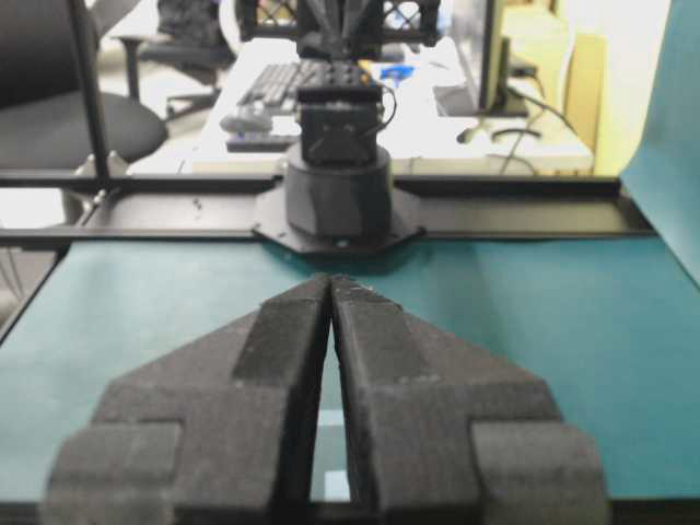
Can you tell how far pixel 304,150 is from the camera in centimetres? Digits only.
70.8
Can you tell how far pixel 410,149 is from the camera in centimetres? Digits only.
108.7
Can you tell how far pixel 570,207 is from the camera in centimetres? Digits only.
88.7
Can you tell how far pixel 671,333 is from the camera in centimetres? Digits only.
65.9
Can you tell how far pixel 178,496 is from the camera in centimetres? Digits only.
7.9
